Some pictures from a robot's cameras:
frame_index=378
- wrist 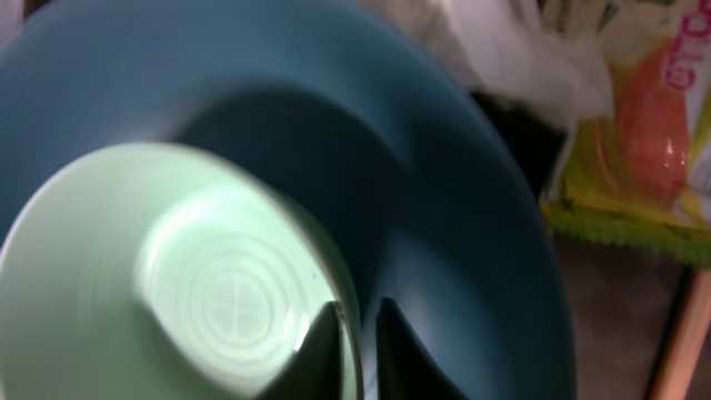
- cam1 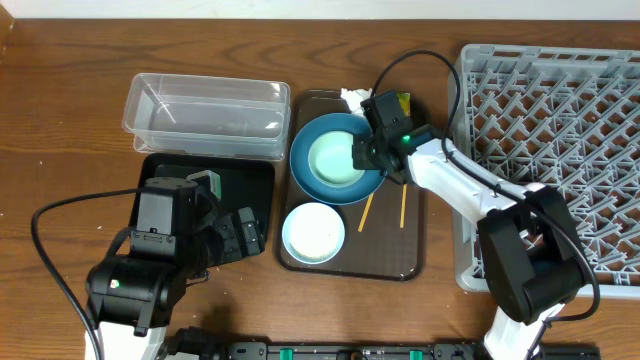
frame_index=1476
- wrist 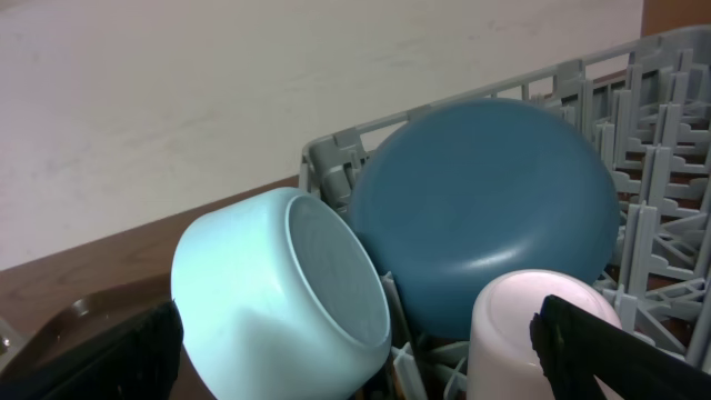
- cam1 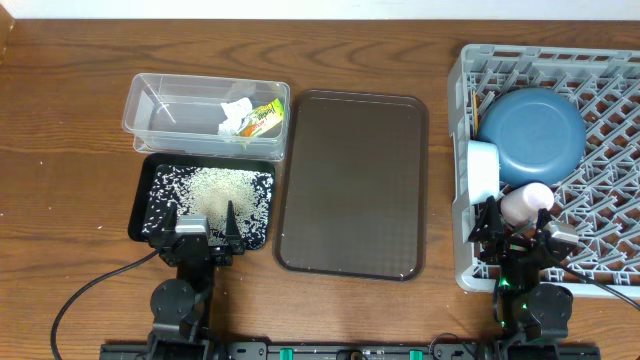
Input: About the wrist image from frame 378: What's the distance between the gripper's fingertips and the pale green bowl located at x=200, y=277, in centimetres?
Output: I estimate 7.5 cm.
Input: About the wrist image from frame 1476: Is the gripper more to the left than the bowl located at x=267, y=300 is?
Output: no
